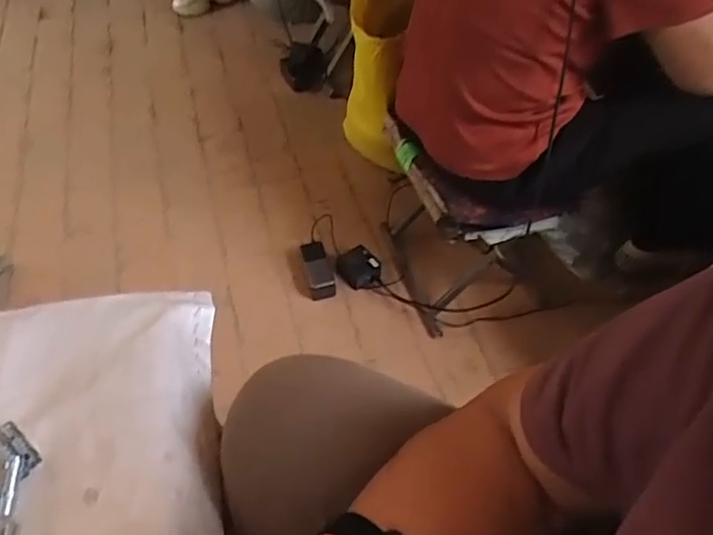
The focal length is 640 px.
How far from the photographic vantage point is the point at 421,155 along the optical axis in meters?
1.201

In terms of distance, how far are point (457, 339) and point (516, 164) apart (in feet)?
1.313

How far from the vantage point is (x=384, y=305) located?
1333 mm

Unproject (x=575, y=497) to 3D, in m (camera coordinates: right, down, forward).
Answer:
(0.138, 0.145, 0.401)

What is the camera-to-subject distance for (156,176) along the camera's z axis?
5.507 ft

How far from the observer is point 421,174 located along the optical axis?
1.185 meters

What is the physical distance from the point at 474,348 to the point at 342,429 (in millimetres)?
781

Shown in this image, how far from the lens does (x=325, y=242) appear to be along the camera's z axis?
1.450 meters

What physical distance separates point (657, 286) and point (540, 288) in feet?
0.800

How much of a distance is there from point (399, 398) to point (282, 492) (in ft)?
0.399

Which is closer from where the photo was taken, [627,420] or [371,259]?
[627,420]

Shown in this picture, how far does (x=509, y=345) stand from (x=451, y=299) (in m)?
0.151

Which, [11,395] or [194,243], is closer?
[11,395]

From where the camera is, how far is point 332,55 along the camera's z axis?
200.9 centimetres

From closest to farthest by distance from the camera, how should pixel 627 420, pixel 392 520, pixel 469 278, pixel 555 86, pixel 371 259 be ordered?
pixel 627 420
pixel 392 520
pixel 555 86
pixel 469 278
pixel 371 259

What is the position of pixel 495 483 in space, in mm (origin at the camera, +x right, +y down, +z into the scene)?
(95, 148, 435)

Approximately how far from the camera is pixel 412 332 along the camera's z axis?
1289mm

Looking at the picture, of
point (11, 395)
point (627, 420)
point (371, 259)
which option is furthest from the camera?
point (371, 259)

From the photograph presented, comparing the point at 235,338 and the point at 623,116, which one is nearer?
the point at 623,116

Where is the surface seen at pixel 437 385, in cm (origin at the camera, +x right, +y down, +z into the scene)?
(15.7, 22.9, 123.4)

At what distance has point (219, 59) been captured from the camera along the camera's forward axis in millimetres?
1793

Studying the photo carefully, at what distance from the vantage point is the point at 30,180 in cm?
150.2

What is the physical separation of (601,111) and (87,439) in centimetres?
90.2
